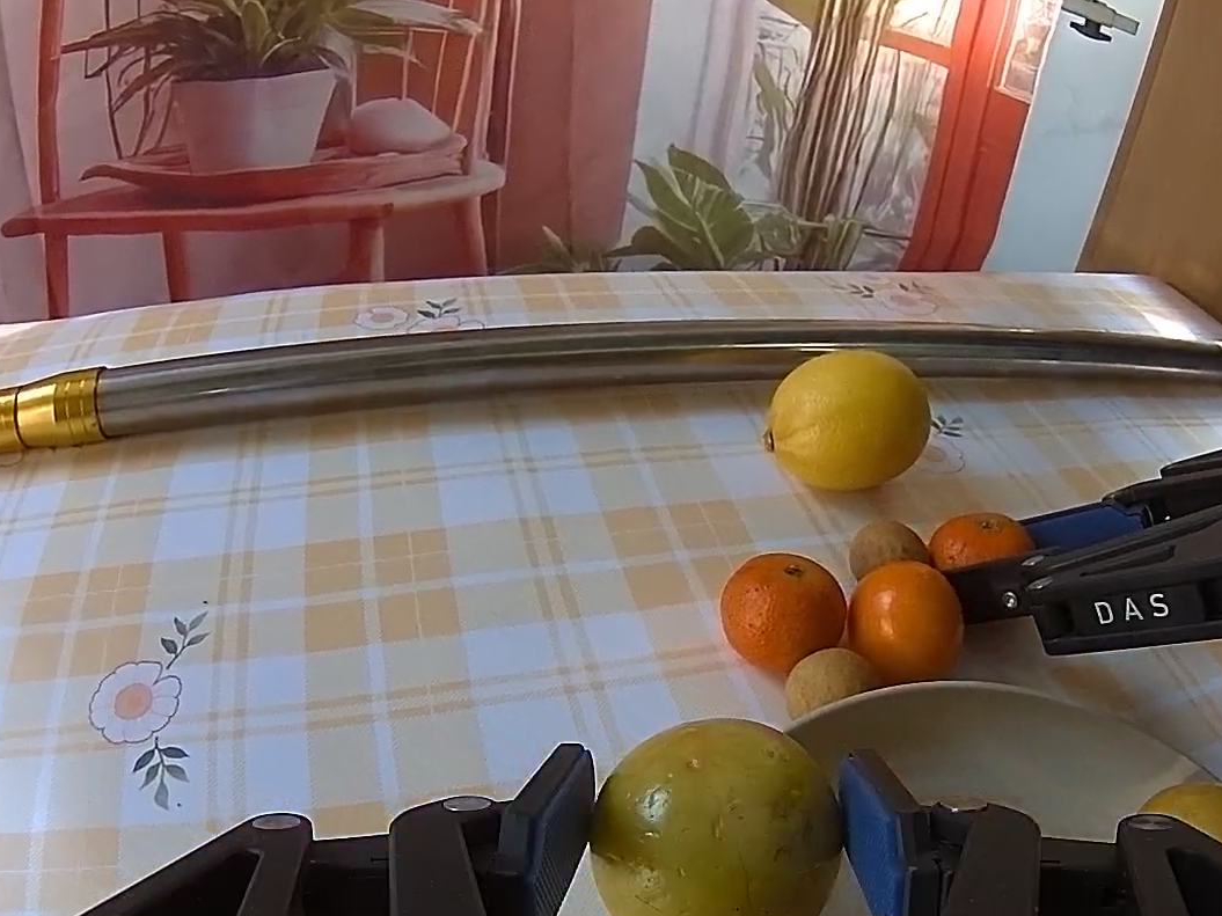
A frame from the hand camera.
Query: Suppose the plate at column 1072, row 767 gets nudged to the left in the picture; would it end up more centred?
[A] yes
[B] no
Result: A
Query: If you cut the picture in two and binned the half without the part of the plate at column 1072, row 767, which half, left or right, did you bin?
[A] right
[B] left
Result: B
